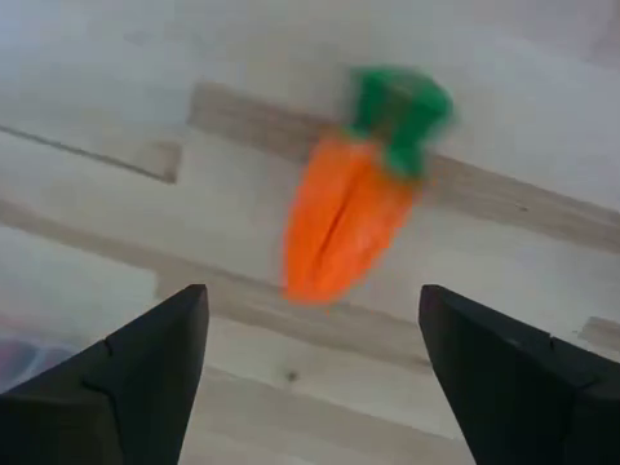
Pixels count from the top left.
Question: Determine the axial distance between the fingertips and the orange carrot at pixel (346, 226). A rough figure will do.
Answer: 2 in

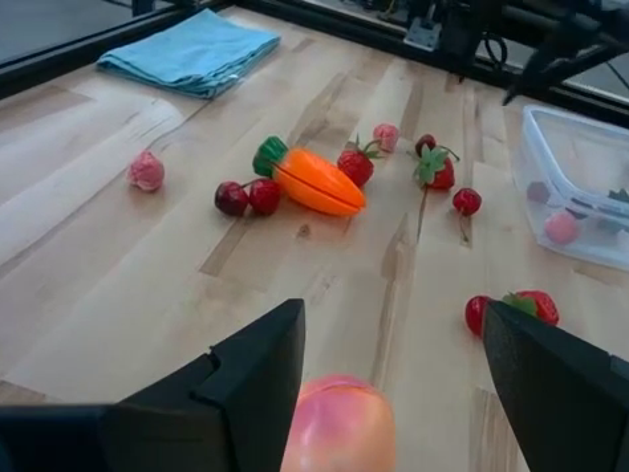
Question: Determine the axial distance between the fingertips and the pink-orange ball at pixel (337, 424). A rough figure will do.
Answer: 2 in

